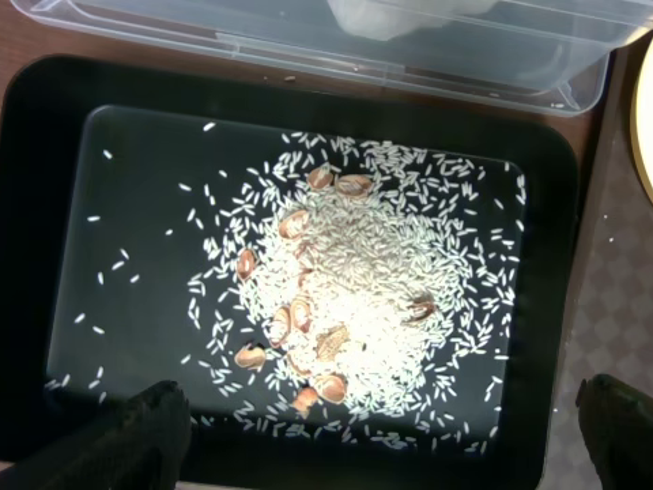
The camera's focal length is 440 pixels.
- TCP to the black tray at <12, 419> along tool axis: 8 centimetres
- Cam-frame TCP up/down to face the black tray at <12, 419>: Down
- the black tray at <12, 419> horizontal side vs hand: Left
